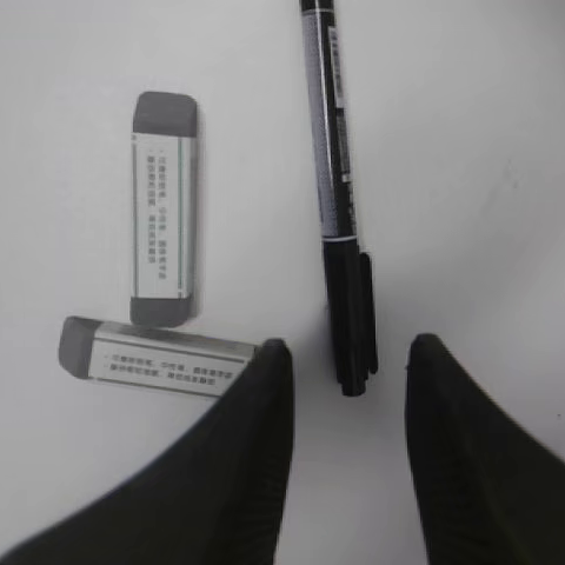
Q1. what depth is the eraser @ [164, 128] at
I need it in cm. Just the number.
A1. 15.6

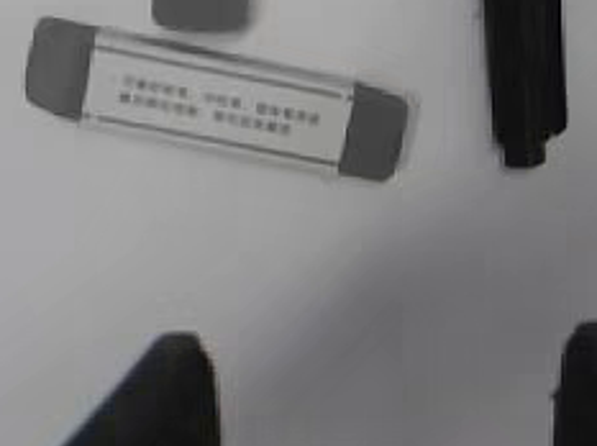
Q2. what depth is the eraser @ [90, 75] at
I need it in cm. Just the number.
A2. 20.9

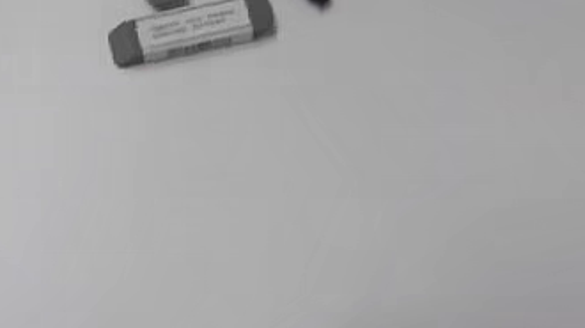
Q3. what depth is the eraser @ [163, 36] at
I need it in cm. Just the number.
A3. 33.6

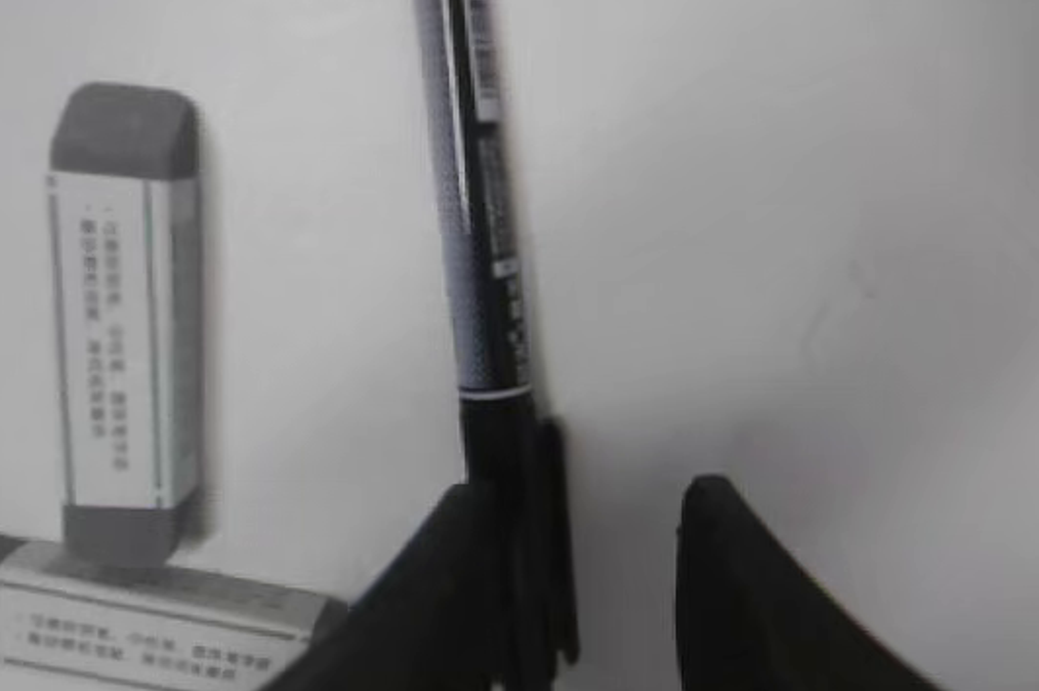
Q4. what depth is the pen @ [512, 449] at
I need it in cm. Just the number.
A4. 13.4

